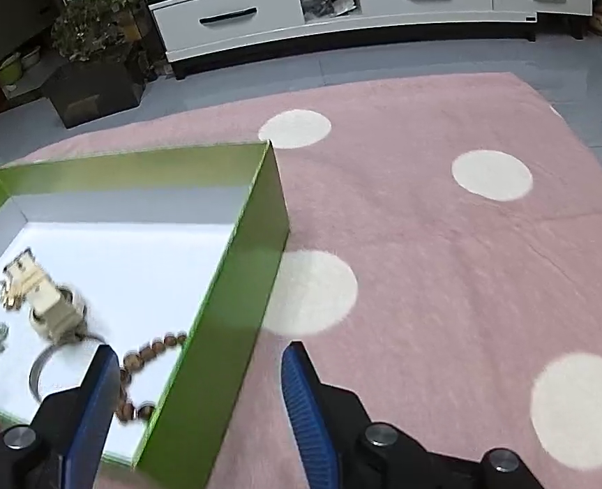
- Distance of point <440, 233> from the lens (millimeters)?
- 294 mm.
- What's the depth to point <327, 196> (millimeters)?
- 338 mm.
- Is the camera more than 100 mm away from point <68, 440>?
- No.
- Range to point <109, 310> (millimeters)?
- 279 mm.
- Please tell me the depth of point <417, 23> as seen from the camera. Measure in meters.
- 1.602 m.
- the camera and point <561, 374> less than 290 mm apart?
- Yes.
